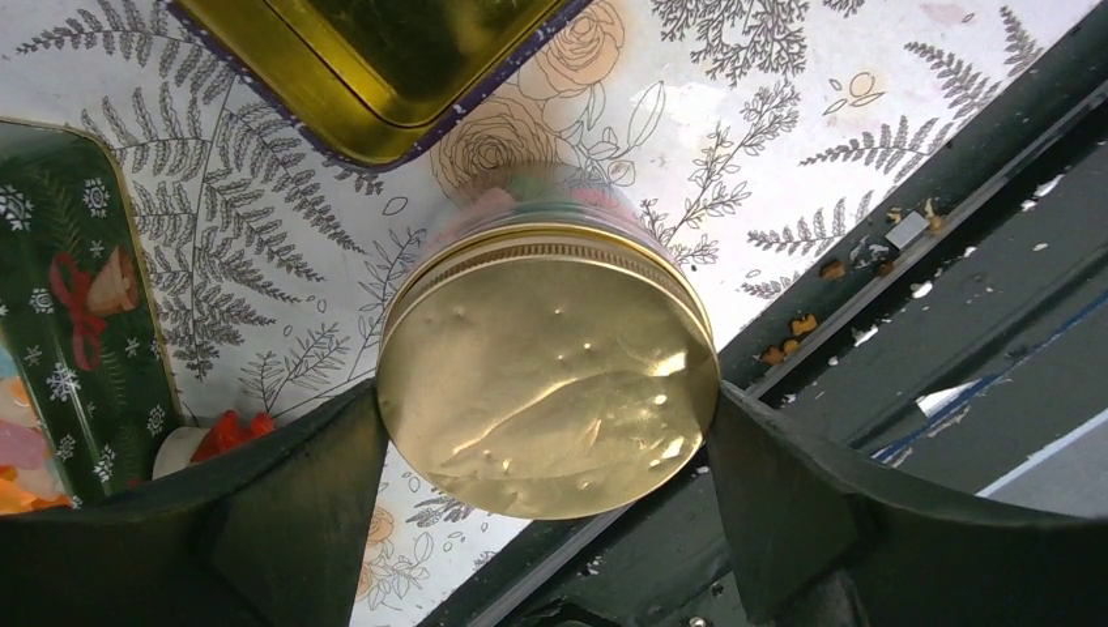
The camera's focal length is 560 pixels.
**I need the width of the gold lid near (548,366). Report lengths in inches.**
3.1 inches

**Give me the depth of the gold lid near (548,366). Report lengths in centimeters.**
12.6 centimeters

